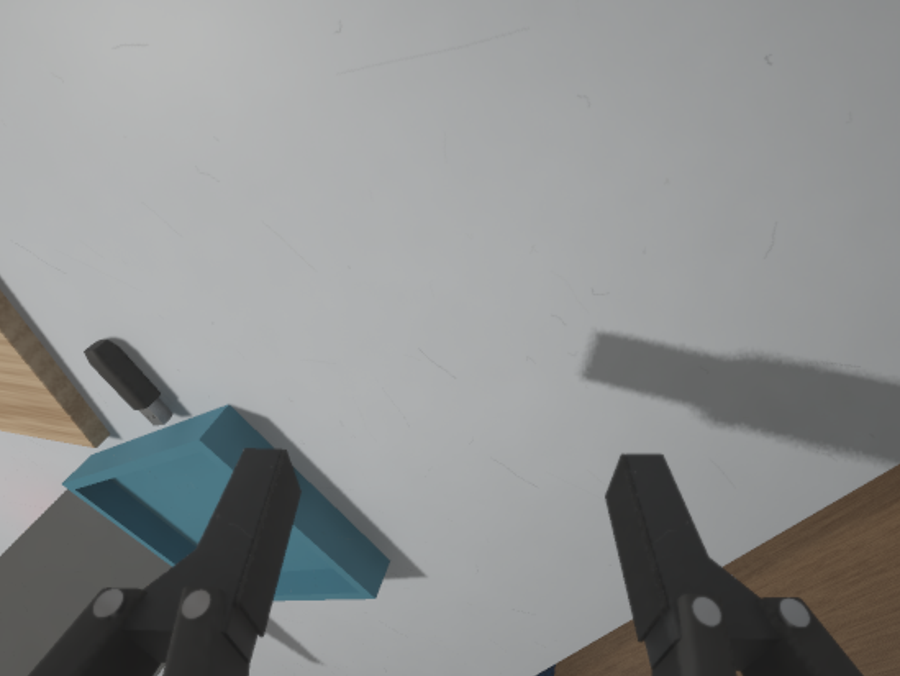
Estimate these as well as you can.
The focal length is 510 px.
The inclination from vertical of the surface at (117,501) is 0°.
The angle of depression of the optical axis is 47°.
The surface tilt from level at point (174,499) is 0°.
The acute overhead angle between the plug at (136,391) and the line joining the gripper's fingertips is 67°.
